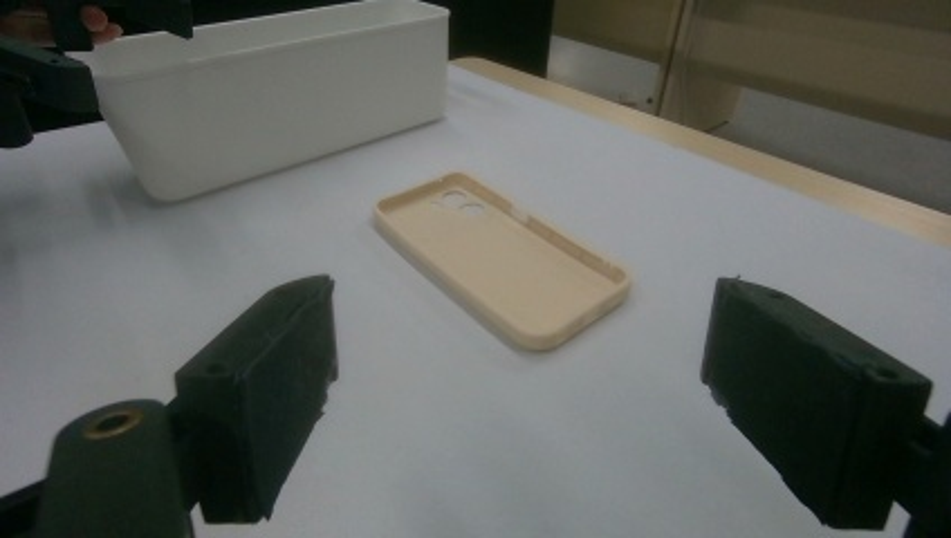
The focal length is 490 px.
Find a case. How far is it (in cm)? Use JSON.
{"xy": [505, 263], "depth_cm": 29.9}
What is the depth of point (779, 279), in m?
0.284
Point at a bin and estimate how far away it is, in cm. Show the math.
Location: (292, 101)
Endpoints: (108, 125), (445, 73)
Span in pixels = sqrt((445 - 108)^2 + (125 - 73)^2) = 341 px
True span: about 25.5 cm
Distance = focal length * true span / span in pixels = 490 * 25.5 / 341 = 36.6 cm
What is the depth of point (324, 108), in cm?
38.2
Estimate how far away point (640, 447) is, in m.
0.202
